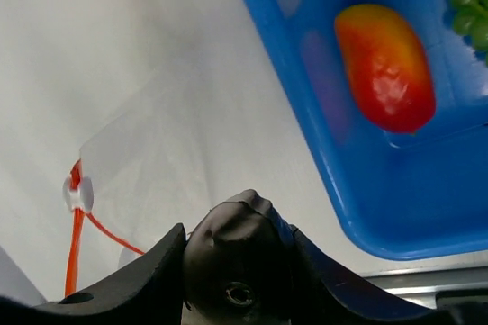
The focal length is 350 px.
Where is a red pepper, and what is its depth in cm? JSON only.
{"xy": [384, 66], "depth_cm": 28.6}
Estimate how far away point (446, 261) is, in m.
0.40
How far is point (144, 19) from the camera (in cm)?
38.0
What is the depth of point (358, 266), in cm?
43.7
